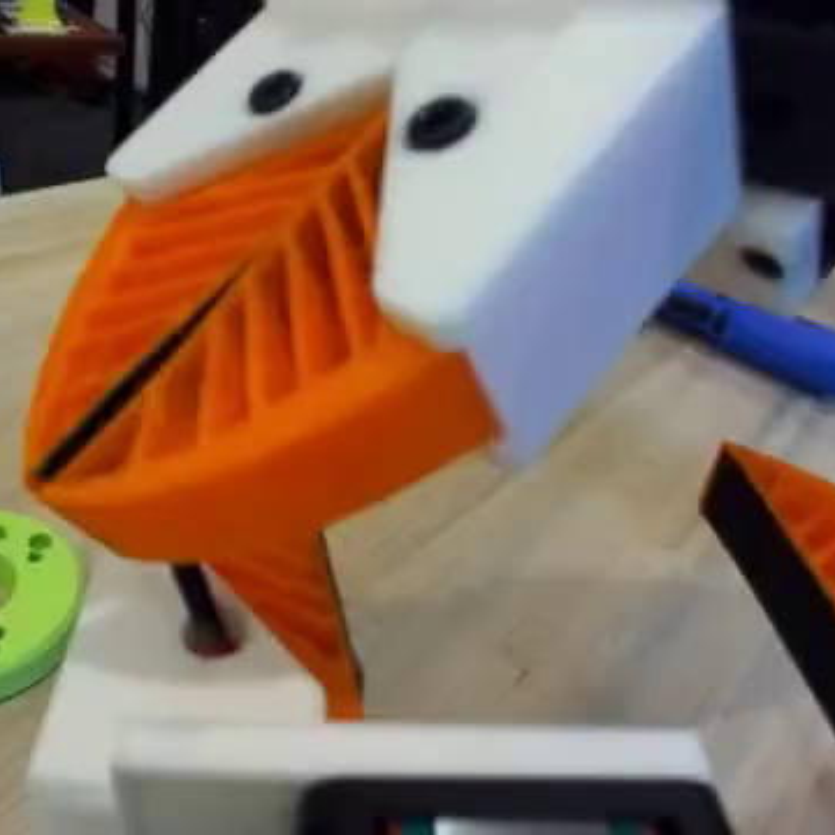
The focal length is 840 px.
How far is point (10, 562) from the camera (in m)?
0.34
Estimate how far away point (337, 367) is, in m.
0.12
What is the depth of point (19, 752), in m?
0.30
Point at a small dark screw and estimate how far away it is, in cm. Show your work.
Position in the image: (444, 119)
Endpoints: (409, 122), (476, 122)
Size in pixels = 476 - 409 = 67 px
Real size ≈ 1.1 cm
Distance = focal length × real size / size in pixels = 840 × 1.1 / 67 = 13.8 cm
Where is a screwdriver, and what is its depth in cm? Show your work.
Position in the image: (808, 356)
Endpoints: (771, 373), (798, 319)
Size in pixels = √((798 - 771)² + (373 - 319)²) = 60 px
Real size ≈ 4.3 cm
Distance = focal length × real size / size in pixels = 840 × 4.3 / 60 = 60.2 cm
